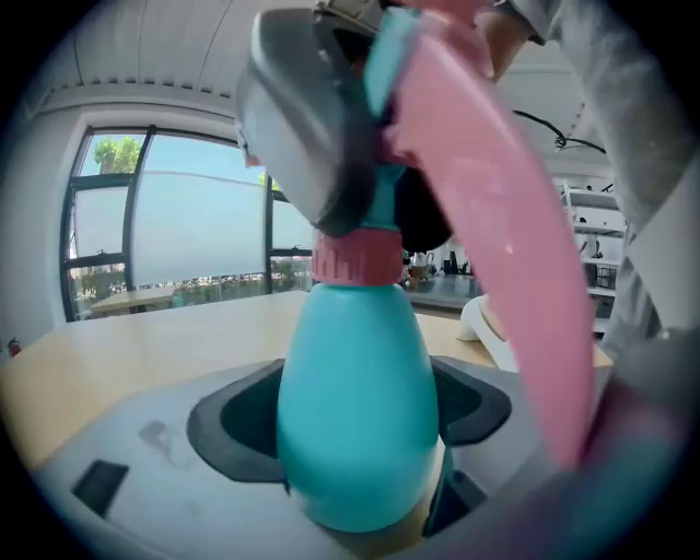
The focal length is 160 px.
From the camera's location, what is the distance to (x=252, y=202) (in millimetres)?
1954

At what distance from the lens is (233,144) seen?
62.09 inches

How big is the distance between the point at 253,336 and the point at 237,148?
271.0cm

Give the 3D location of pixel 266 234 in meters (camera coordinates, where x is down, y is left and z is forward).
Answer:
(-0.619, 1.208, 2.115)

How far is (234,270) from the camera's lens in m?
1.891

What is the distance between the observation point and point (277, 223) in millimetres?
2239

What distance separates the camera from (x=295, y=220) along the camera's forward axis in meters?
2.468

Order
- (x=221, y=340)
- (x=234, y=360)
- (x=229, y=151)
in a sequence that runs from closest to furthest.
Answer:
(x=234, y=360) → (x=221, y=340) → (x=229, y=151)

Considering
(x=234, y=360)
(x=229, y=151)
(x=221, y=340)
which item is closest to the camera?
(x=234, y=360)

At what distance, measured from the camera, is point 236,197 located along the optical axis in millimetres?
1789

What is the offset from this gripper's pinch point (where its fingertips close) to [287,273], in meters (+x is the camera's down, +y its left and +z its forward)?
(-0.130, 1.031, 2.358)

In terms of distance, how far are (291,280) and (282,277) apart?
168 mm

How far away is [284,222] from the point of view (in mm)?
2333

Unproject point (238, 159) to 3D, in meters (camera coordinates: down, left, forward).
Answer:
(-1.641, 1.557, 1.702)

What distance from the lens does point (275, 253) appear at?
7.351ft

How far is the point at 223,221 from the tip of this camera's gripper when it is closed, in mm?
2418

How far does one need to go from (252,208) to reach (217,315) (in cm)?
213.0

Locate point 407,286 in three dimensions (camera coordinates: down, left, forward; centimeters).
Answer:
(17.8, -135.4, 399.4)

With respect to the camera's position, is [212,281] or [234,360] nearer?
[234,360]

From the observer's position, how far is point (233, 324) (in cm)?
36.6

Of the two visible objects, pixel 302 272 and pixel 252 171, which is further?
pixel 302 272

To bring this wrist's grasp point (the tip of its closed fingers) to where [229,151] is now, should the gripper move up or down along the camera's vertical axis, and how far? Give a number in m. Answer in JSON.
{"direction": "up", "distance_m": 1.765}

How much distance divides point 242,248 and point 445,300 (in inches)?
130.84

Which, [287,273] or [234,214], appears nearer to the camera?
[234,214]

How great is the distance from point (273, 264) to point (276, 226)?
548mm

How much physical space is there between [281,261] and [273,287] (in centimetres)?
39.4
